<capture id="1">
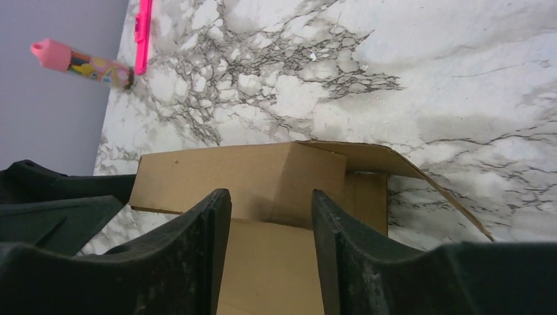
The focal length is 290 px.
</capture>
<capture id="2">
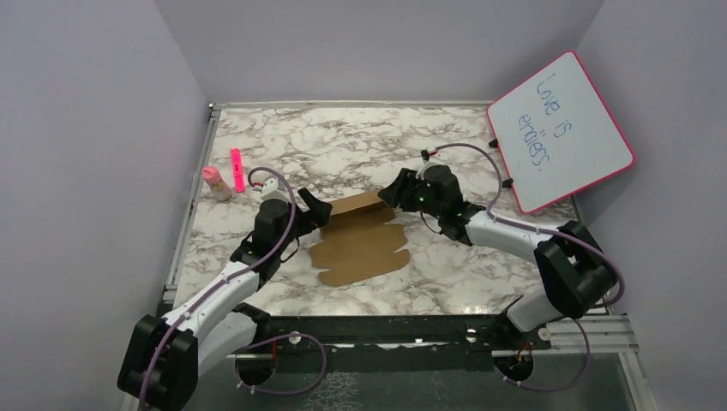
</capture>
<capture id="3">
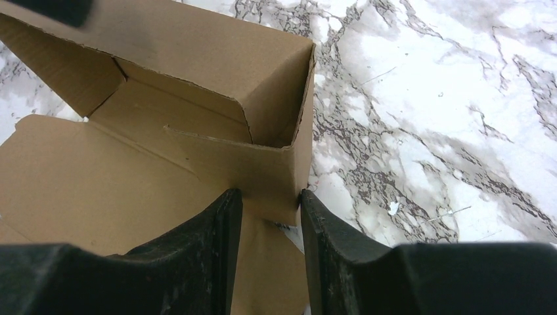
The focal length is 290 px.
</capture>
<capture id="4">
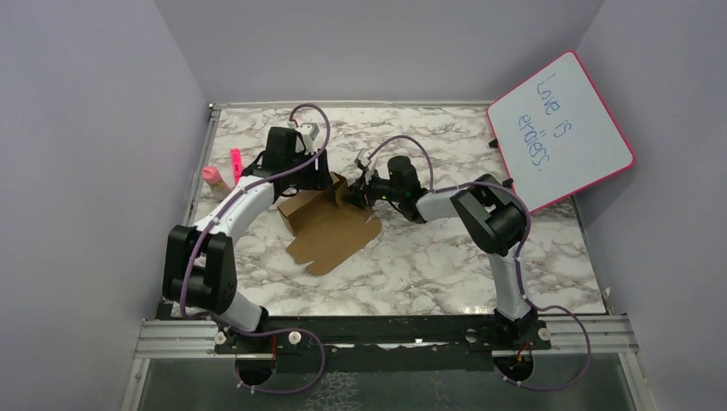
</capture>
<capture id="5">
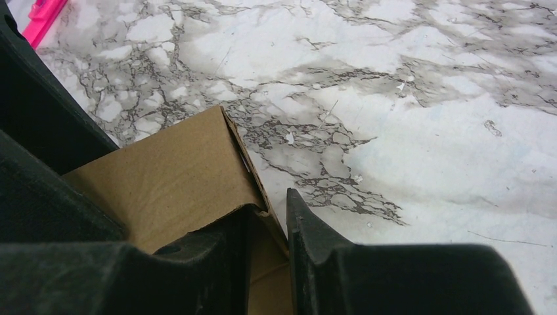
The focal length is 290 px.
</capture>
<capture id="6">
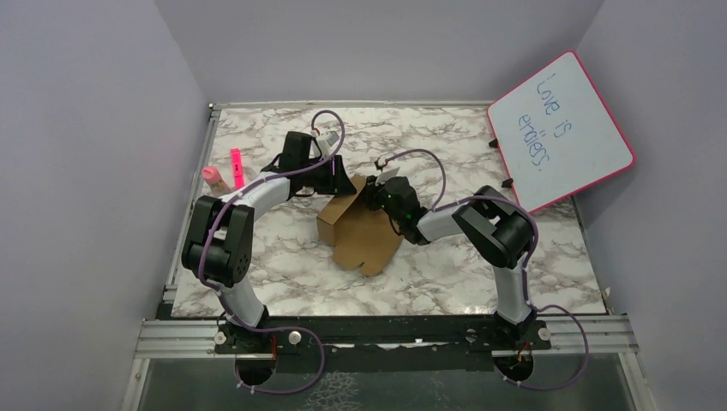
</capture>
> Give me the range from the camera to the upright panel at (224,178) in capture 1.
Close to 184 mm.
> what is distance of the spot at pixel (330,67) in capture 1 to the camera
The camera is 256 mm from the spot at pixel (330,67) in capture 1.
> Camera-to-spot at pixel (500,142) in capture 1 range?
Depth: 176 mm.
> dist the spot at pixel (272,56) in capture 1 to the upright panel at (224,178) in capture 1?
Looks like 170 mm.
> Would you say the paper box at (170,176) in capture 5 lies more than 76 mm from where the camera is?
Yep.
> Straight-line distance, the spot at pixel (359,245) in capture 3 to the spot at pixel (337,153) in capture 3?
Approximately 123 mm.
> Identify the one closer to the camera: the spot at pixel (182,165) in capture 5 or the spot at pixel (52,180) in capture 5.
The spot at pixel (52,180) in capture 5 is nearer.
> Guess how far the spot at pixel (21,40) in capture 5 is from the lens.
The camera is 109 mm from the spot at pixel (21,40) in capture 5.
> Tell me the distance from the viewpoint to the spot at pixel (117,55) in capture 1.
594 mm, roughly.
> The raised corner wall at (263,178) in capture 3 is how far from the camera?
Maybe 120 mm.
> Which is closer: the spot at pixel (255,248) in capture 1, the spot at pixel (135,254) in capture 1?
It's the spot at pixel (135,254) in capture 1.
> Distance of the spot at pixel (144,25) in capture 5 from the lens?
It's 295 mm away.
